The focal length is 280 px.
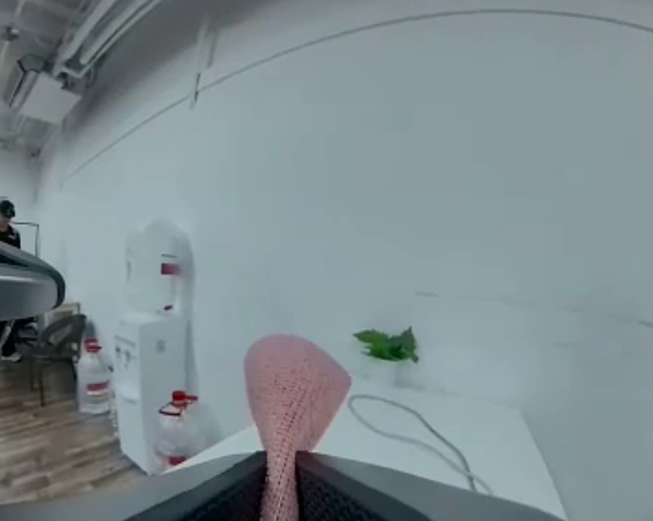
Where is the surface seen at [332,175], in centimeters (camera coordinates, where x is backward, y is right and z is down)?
(-106.0, 2.7, -31.9)

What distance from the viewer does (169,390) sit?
1.196m

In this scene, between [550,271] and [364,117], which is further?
[364,117]

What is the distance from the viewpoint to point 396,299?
92.1cm

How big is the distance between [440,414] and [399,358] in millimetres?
213

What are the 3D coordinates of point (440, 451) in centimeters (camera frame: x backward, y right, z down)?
(-46.9, 24.1, 37.0)

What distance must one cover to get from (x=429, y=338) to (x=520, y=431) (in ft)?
1.250

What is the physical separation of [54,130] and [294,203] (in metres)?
4.445

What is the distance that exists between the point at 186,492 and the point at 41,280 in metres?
0.153

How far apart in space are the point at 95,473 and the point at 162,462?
0.458 meters

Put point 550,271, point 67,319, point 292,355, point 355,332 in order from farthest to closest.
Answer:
point 67,319, point 355,332, point 550,271, point 292,355

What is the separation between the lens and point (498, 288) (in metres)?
0.800

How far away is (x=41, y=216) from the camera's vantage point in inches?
112.84

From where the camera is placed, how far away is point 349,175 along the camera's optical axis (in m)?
1.034

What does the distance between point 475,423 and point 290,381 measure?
721mm

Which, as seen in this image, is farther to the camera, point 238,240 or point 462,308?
point 238,240

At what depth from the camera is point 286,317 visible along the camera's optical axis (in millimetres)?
1082

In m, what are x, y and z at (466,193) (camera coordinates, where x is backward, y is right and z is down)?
(-0.867, 0.440, -0.219)

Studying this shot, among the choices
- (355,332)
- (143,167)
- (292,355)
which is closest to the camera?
(292,355)

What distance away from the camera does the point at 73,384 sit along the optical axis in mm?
1788

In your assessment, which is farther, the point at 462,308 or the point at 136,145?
the point at 136,145

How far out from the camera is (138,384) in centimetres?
106.6

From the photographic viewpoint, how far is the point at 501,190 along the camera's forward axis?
825 millimetres
